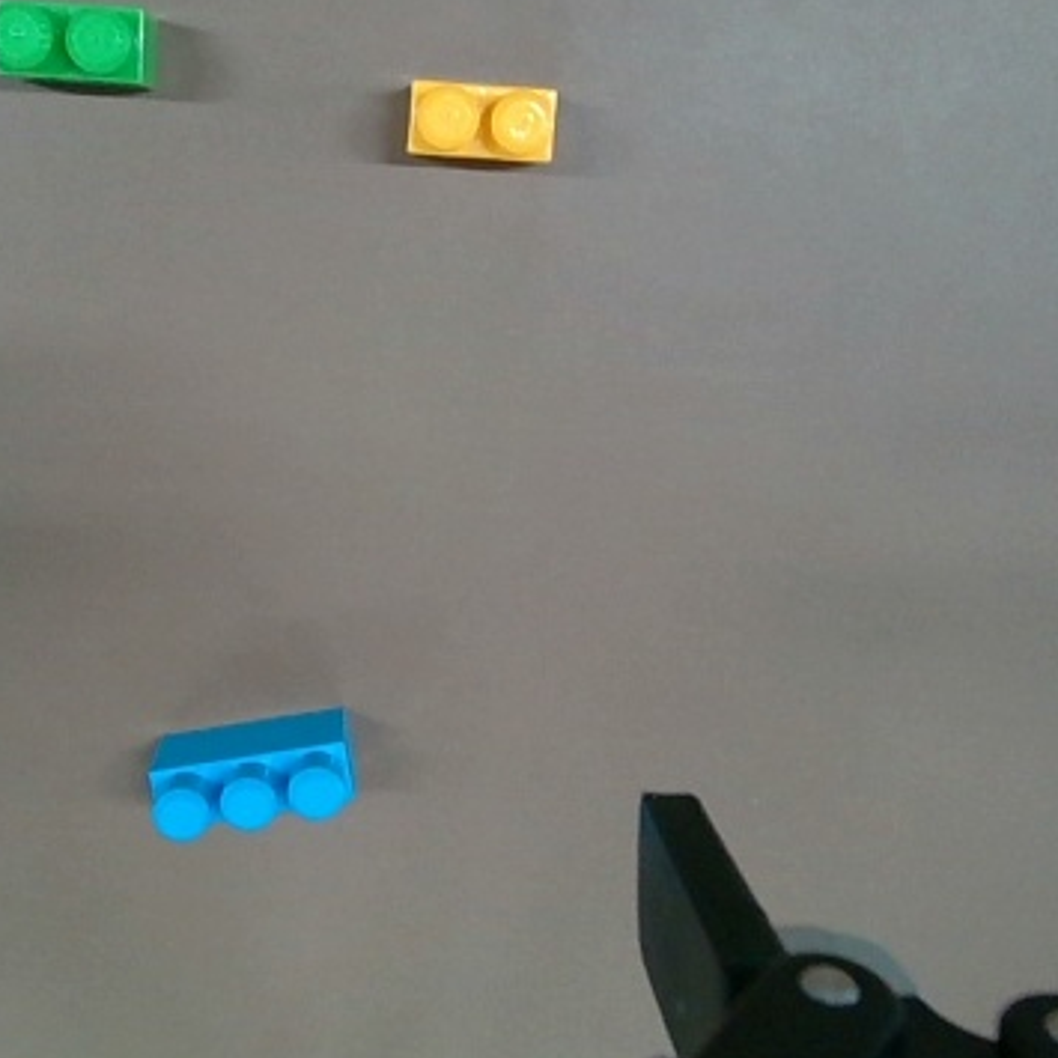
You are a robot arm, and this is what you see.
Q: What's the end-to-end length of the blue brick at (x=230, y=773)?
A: About 0.096 metres
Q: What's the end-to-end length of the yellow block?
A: About 0.060 metres
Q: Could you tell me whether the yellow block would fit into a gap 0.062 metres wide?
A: Yes
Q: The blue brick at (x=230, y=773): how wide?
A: About 0.051 metres
